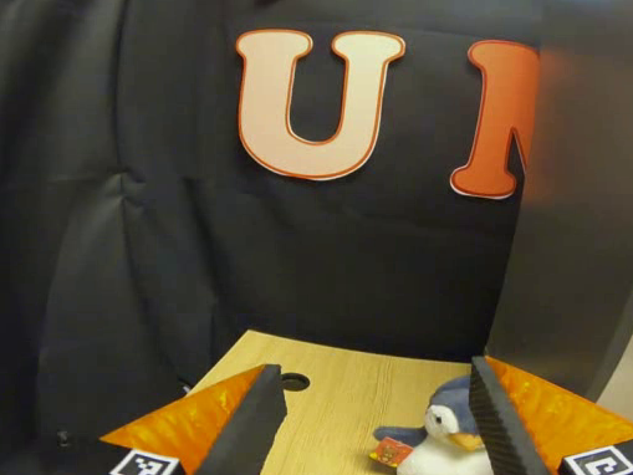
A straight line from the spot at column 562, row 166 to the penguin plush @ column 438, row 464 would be 16.5 inches long.
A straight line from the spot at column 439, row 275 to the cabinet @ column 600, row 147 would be 19.7 inches long.
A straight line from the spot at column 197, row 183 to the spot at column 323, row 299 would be 15.4 inches long.
